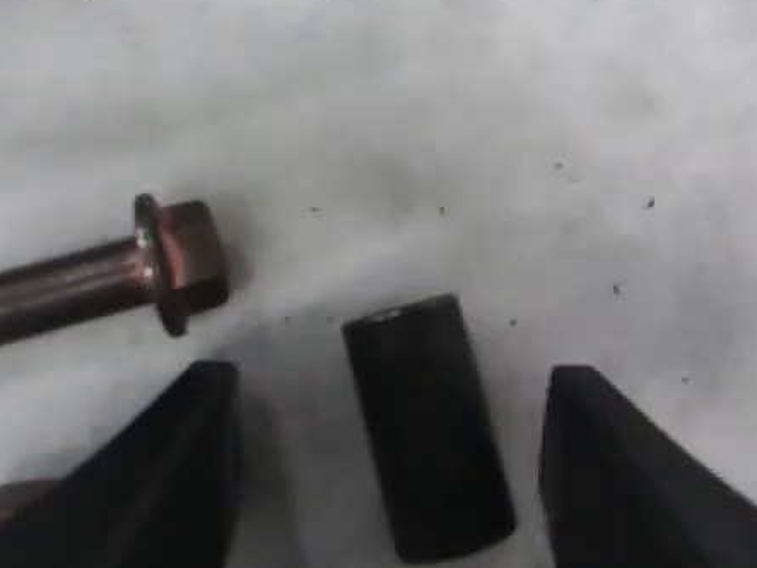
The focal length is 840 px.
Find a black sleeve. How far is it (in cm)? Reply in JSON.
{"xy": [431, 426], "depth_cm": 12.5}
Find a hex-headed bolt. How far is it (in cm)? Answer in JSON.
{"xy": [24, 295], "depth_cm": 11.8}
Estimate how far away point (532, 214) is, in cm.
14.5
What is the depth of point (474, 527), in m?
0.124
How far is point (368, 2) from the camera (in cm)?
14.6
